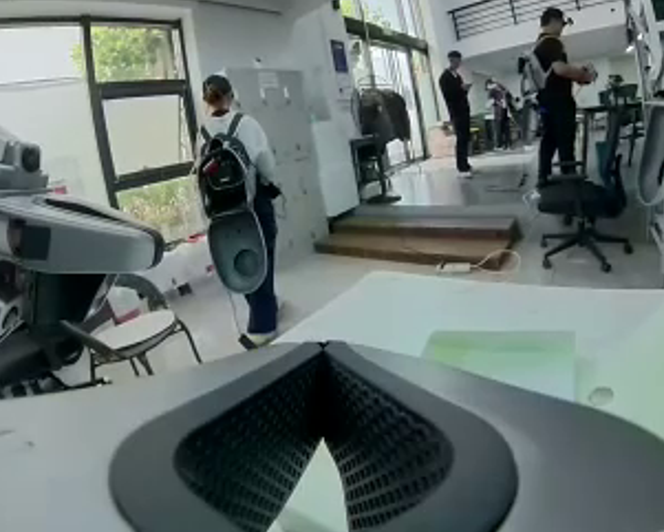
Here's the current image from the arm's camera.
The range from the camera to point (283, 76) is 2.88 meters.
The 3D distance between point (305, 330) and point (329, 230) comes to 3.07 meters.
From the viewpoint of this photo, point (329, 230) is 3.65 meters away.
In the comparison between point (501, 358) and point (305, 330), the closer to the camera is point (501, 358).
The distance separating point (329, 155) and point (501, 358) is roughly 3.34 meters.
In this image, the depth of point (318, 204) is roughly 3.44 meters.
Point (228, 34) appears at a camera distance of 2.77 meters.
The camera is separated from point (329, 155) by 3.48 meters.
